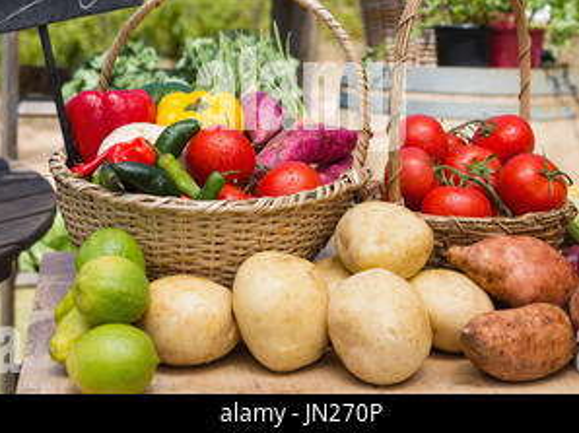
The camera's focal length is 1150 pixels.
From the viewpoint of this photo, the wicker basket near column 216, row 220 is 1.3 m away.
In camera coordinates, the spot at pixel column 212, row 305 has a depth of 1.3 m.
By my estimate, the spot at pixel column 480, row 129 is 1.6 m from the camera.
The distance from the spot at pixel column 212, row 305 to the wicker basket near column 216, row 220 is 0.1 m.
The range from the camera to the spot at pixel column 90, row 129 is 1.5 m.
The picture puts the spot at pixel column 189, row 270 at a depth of 1.3 m.
